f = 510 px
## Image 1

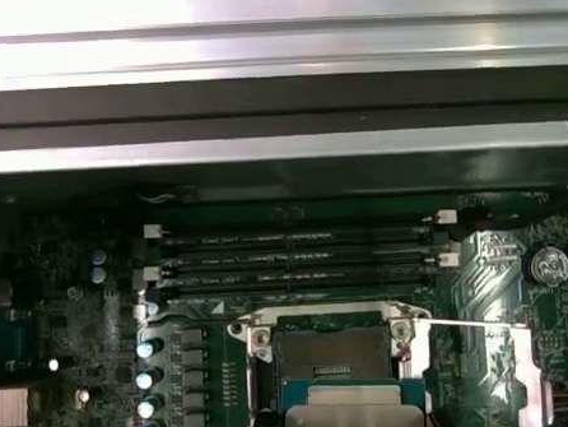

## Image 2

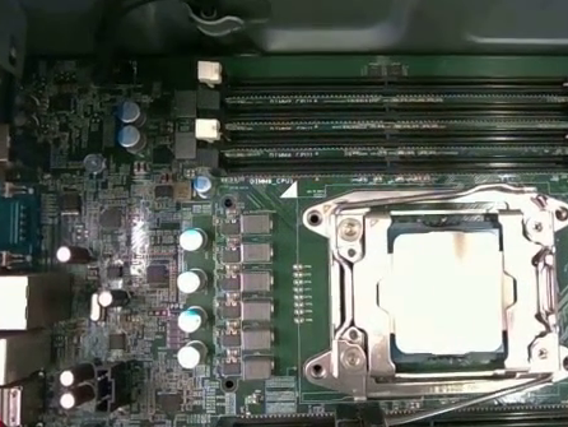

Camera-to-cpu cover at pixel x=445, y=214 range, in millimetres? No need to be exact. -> 180mm
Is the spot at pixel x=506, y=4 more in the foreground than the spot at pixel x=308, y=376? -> Yes
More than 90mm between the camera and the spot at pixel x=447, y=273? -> Yes
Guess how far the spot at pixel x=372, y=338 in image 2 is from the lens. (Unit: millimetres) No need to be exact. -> 177mm
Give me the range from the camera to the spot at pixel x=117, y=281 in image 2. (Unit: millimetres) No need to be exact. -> 191mm
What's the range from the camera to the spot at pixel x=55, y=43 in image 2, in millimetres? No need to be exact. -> 192mm
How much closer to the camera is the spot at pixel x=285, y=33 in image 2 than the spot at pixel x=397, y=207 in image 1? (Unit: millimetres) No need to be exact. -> 68mm
